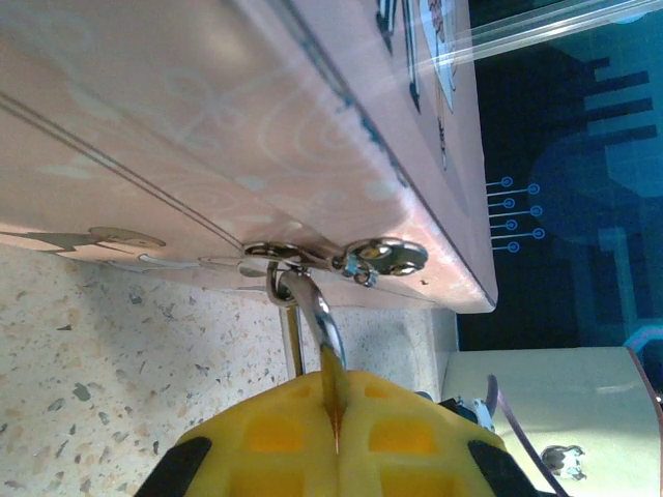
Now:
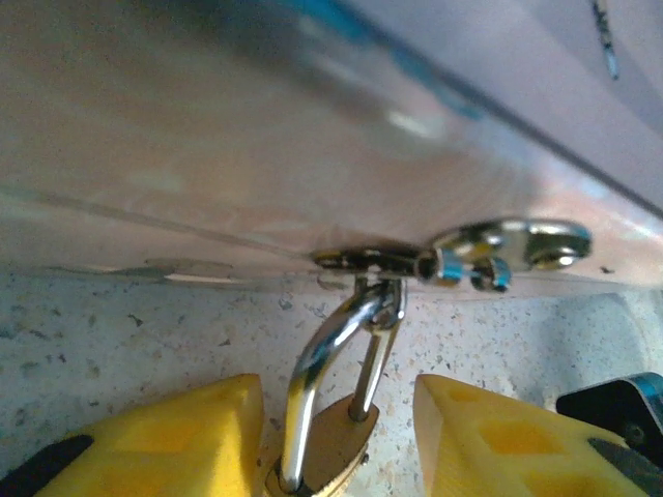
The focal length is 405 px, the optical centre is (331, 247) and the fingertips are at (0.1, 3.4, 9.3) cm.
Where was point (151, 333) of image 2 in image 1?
out of view
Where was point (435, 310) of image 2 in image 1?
[269, 326]
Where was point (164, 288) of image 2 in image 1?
[6, 258]
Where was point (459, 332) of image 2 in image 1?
[286, 350]
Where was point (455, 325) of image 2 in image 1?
[283, 343]
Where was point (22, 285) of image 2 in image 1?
out of view
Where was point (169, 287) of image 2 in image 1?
[15, 258]
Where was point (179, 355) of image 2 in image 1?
[10, 334]
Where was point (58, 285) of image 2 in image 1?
out of view
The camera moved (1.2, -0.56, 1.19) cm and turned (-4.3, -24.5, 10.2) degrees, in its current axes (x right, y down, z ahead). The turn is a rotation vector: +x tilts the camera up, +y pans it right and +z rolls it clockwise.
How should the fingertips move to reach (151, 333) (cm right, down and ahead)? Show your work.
In image 1: out of view, so can't triangulate
Depth by eye ≈ 8.9 cm
Right of the camera = (x - centre x) * depth / focal length = (151 - 331) * 8.9 / 405 = -4.0 cm
Down from the camera = (y - centre y) * depth / focal length = (333 - 247) * 8.9 / 405 = 1.9 cm
Offset = (right, down, depth) - fingertips = (-4.0, 1.9, 8.9) - (0.1, 3.4, 9.3) = (-4.1, -1.5, -0.4) cm
Is that point where the fingertips would close? maybe
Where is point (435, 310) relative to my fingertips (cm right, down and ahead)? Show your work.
In image 1: (269, 326)
Lens distortion: small
Corrected for the turn = (269, 326) rotated by (4.3, 24.5, -10.2) degrees = (457, 291)
Parallax in x = 457 - 435 = 22 px
Pixels from centre = 457 - 331 = 126 px
Depth = (focal length * move right - pixels from centre * move ahead) / parallax = (405 * 1.2 - 126 * 1.19) / 22 = (486 - 149.94) / 22 = 336.06 / 22 = 15.3 cm
Right of the camera = (x - centre x) * depth / focal length = (435 - 331) * 15.3 / 405 = 3.9 cm
Down from the camera = (y - centre y) * depth / focal length = (310 - 247) * 15.3 / 405 = 2.4 cm
Offset = (right, down, depth) - fingertips = (3.9, 2.4, 15.3) - (0.1, 3.4, 9.3) = (3.8, -1.0, 6.0) cm
Is that point where the fingertips would close? no
